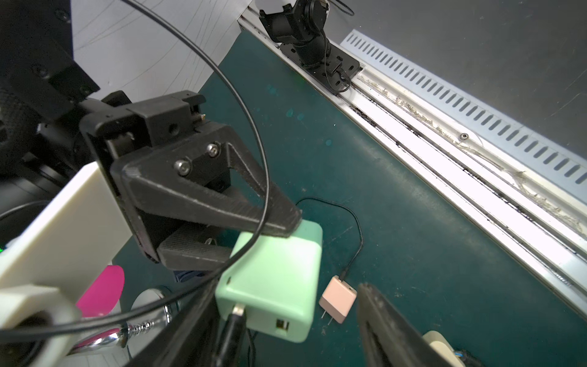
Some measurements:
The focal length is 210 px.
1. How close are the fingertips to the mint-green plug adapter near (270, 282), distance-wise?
Estimated at 1.6 cm.
